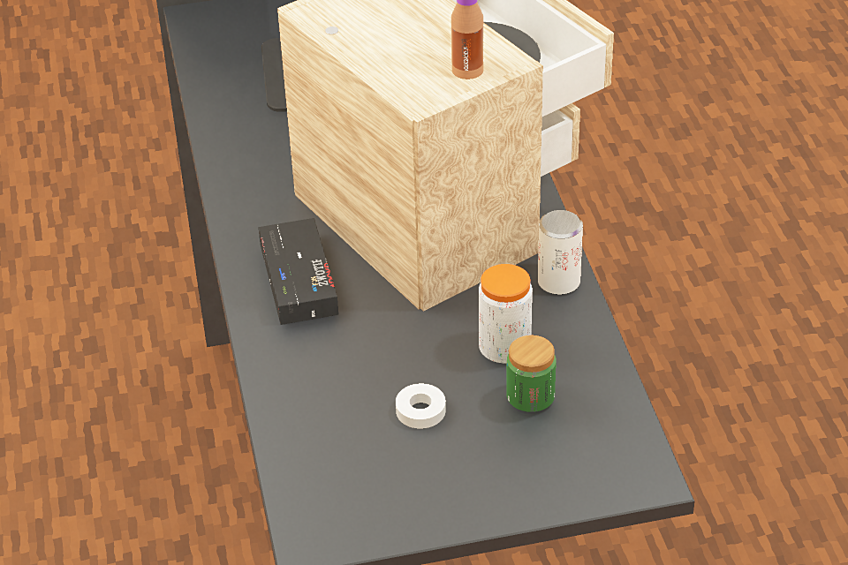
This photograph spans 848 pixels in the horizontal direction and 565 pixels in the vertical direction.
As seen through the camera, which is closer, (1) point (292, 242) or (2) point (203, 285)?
(1) point (292, 242)

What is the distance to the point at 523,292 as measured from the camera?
258.9 centimetres

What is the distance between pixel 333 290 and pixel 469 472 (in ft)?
1.31

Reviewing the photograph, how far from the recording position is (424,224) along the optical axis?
8.704ft

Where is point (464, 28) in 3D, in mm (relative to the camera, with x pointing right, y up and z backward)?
(57, 358, -2541)

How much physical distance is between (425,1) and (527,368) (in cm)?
61.0

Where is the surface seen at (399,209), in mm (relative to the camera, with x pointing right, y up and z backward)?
(-36, 108, -2677)

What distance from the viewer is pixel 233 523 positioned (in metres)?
3.62

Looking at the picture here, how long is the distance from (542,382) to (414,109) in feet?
1.40

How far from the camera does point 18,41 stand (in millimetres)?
4933

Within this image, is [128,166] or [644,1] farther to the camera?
[644,1]

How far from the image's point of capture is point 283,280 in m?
2.77

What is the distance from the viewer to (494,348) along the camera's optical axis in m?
2.65

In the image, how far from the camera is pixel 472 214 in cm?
270.6

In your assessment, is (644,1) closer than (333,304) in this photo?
No

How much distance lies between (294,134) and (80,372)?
1282mm

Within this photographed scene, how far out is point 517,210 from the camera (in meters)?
2.77
